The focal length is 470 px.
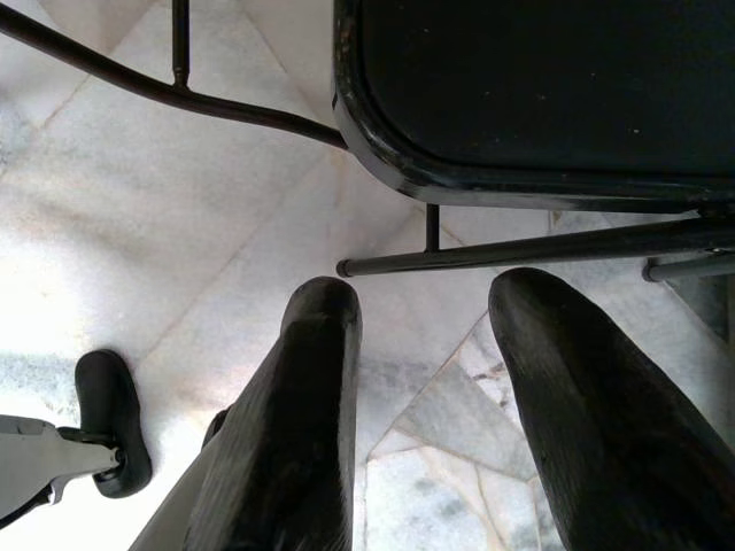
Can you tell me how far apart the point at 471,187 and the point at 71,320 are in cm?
59.9

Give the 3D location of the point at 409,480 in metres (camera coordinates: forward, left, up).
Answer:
(0.656, -0.059, -0.297)

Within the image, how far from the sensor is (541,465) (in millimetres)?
83

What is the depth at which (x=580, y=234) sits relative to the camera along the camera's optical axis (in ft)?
1.159

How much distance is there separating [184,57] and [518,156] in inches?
16.67

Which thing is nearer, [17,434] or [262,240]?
[17,434]

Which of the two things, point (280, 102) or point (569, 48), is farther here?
point (280, 102)

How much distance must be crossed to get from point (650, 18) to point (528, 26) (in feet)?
0.221

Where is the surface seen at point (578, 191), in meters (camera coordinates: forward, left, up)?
(0.250, -0.114, 0.043)

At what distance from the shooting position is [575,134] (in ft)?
0.789

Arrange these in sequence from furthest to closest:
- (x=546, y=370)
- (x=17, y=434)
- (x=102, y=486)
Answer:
(x=102, y=486) > (x=17, y=434) > (x=546, y=370)

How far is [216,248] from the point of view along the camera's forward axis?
0.627m

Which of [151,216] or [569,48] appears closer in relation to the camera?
[569,48]

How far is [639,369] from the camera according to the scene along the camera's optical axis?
6.7 cm

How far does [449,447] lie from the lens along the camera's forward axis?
65.9 centimetres

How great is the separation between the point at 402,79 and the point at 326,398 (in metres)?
0.210

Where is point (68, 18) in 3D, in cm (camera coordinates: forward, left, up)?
(61.9, 40.0, 33.7)

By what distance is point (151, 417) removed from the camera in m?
0.633

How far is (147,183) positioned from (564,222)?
1.938 ft

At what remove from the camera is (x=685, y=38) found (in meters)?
0.247

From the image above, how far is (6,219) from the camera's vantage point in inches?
24.44

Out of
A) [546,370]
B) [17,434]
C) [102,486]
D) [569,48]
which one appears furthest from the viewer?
[102,486]

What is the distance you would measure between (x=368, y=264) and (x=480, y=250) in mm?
192
